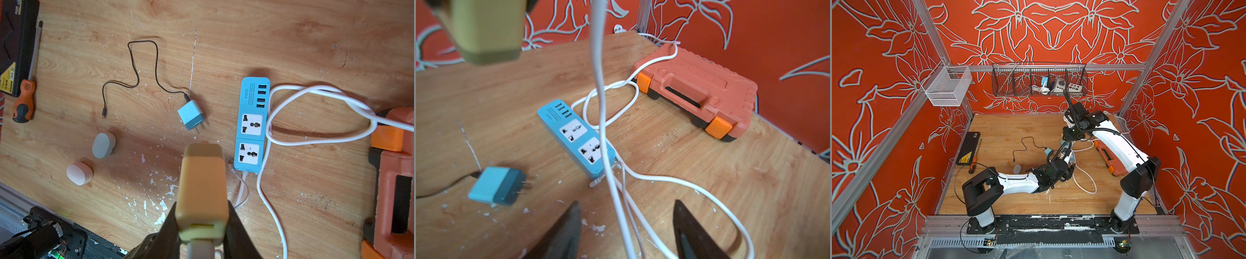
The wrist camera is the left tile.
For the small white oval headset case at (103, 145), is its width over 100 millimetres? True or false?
false

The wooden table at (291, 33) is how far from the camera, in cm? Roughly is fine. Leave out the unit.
27

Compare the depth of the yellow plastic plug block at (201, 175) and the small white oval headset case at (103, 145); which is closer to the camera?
yellow plastic plug block

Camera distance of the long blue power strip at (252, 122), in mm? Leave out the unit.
260

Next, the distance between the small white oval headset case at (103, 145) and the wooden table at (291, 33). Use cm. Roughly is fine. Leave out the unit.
45

